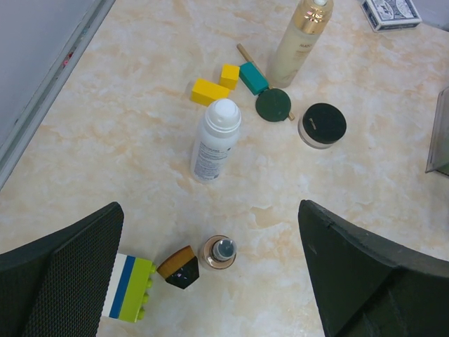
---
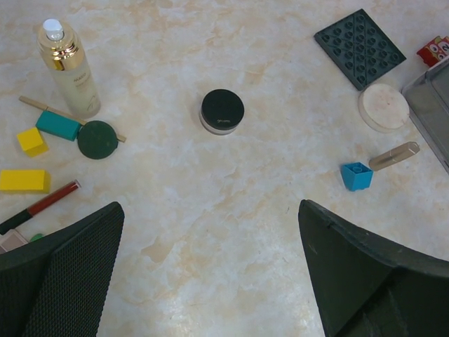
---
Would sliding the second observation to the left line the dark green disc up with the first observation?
no
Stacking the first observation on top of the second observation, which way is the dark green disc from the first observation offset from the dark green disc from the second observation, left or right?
right
